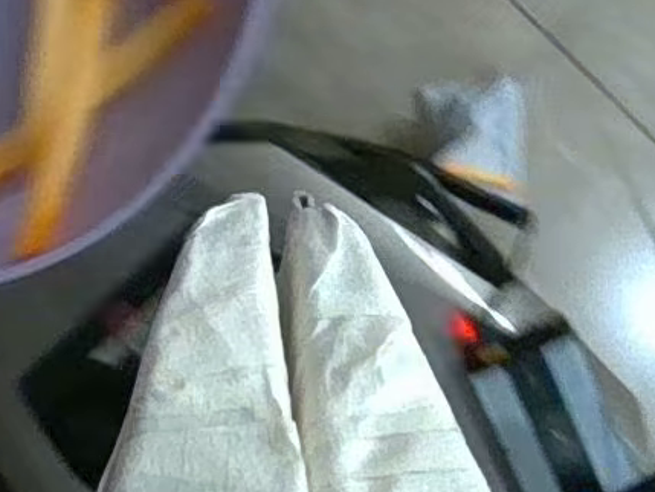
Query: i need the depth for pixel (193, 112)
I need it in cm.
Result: Roughly 23.7 cm.
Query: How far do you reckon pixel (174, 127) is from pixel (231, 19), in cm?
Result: Estimated: 2.9 cm.
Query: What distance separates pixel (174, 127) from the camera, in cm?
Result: Maybe 23.8 cm.
